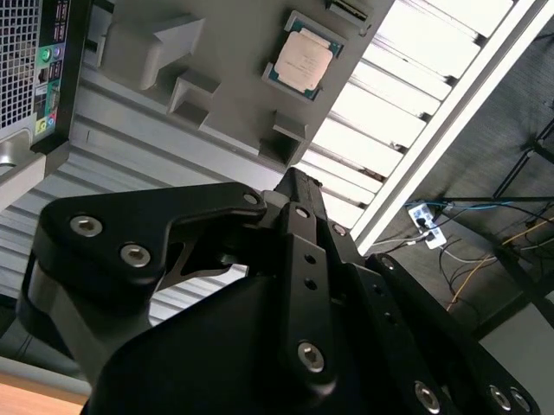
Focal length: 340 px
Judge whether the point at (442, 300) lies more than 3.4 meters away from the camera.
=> no
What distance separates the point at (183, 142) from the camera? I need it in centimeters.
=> 37.2 centimeters
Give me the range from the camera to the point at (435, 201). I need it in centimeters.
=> 129.9 centimeters
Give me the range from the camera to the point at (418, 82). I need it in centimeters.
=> 33.0 centimeters
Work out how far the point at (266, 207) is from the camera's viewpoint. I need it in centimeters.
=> 11.2 centimeters
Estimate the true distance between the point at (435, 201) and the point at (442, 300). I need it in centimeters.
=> 60.2 centimeters
